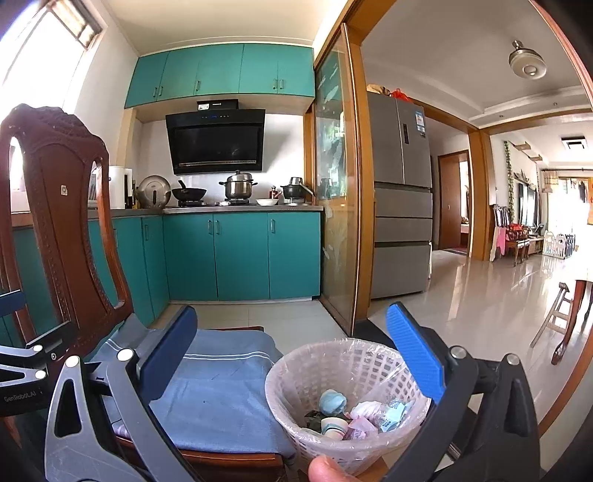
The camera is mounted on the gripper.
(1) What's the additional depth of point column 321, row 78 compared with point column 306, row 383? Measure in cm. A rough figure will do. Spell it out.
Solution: One hundred twenty-four centimetres.
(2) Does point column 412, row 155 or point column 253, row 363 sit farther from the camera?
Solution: Point column 412, row 155.
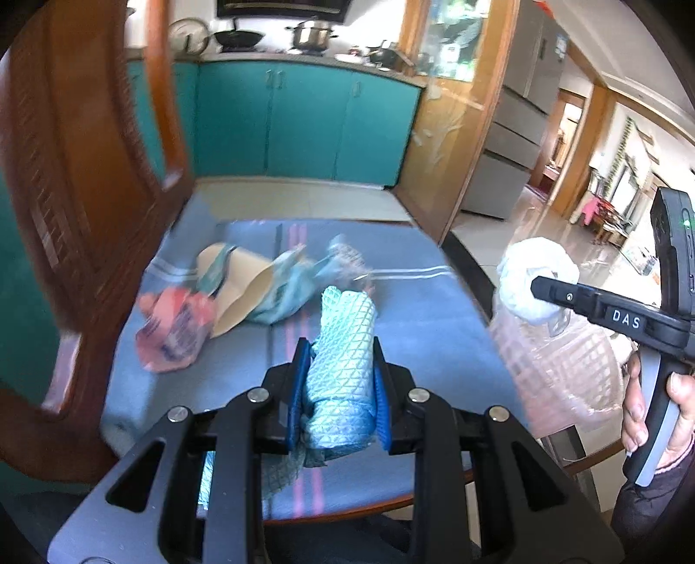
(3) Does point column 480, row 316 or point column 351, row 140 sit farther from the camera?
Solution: Point column 351, row 140.
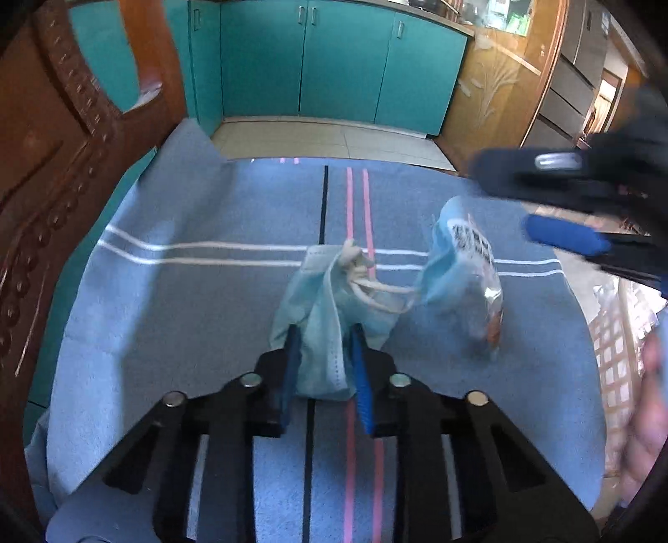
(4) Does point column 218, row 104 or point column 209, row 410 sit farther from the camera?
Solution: Point column 218, row 104.
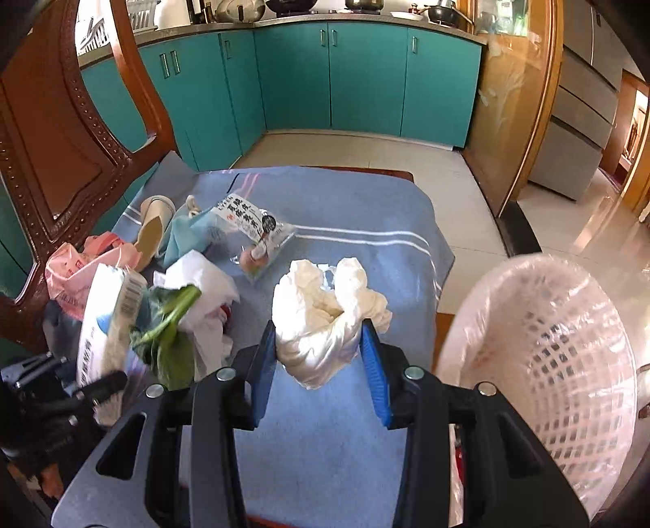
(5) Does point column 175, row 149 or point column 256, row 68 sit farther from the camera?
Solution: Point column 256, row 68.
